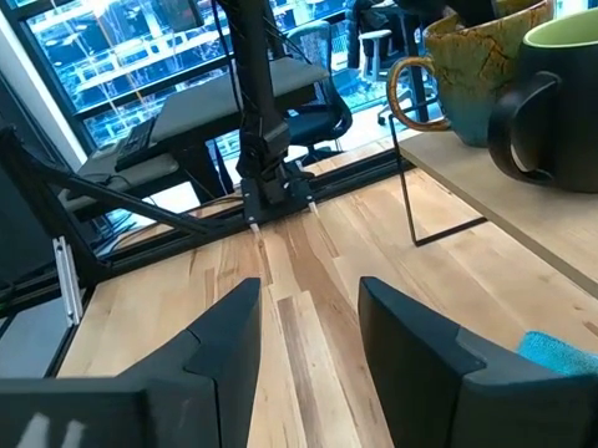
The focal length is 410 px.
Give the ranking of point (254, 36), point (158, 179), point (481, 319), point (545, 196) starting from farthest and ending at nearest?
point (158, 179) > point (254, 36) > point (481, 319) > point (545, 196)

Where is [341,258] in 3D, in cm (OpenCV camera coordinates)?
(6.0, 4.9, 57.7)

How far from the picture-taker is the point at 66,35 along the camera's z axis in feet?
10.094

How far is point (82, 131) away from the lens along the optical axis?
11.130 ft

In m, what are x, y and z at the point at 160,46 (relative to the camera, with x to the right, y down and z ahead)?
(-1.150, -1.468, 3.248)

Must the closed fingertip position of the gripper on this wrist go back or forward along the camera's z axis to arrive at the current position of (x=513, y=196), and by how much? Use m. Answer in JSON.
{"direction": "forward", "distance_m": 0.211}

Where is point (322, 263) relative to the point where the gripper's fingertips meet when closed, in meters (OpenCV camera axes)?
(0.028, 0.038, 0.469)

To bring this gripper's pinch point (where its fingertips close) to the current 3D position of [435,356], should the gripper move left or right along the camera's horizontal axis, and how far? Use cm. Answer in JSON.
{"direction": "right", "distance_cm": 1.8}

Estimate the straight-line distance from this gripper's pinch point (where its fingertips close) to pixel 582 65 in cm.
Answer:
23.5

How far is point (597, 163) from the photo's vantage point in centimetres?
26.9

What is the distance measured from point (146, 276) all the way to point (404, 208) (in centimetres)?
45.2

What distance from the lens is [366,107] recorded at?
3602 millimetres

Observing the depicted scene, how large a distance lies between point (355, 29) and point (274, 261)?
10.483ft

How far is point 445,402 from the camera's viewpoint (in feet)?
0.210

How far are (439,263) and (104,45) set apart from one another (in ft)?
11.554

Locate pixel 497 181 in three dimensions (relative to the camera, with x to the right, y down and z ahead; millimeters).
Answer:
(166, -36, 346)

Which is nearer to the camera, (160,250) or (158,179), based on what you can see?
(160,250)

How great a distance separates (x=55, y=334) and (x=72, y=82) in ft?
10.824

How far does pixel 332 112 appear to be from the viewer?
280.1 cm

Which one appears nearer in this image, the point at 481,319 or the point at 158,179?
the point at 481,319

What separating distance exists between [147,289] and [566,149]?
0.600m

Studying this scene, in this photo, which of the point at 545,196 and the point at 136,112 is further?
the point at 136,112

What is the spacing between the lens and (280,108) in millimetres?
1014

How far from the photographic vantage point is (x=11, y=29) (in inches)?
115.11

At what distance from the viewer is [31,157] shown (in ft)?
1.971

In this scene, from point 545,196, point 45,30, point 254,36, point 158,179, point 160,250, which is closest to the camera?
point 545,196

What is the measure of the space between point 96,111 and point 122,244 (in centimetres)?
307.8
